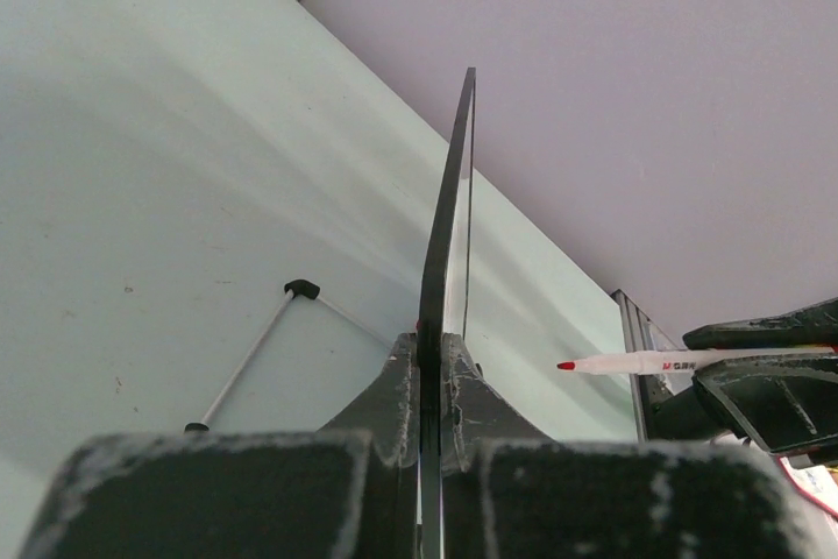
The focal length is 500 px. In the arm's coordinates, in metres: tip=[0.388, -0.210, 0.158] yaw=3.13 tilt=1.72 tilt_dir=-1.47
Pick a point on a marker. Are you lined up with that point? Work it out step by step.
Marker: at (644, 361)
Where the gripper would land if lowered straight down: (226, 535)
Gap right in the picture ≈ 0.100 m
Gap up in the picture ≈ 0.037 m
Picture right, in the arm's axes = (cos(yaw), sin(yaw)) = (cos(3.13), sin(3.13)) = (-1.000, 0.012)
Picture up, in the arm's axes = (-sin(yaw), cos(yaw)) = (-0.012, -1.000)
Move = gap right · picture right + gap up · picture up = 0.100 · (-1.000, 0.012) + 0.037 · (-0.012, -1.000) = (-0.100, -0.036) m
Goal = tip + move = (0.388, -0.210) + (-0.100, -0.036) = (0.288, -0.246) m
Distance to move = √((-0.100)² + (-0.036)²) = 0.106 m
Lined up (within 0.02 m)? 0.106 ≥ 0.02, so no
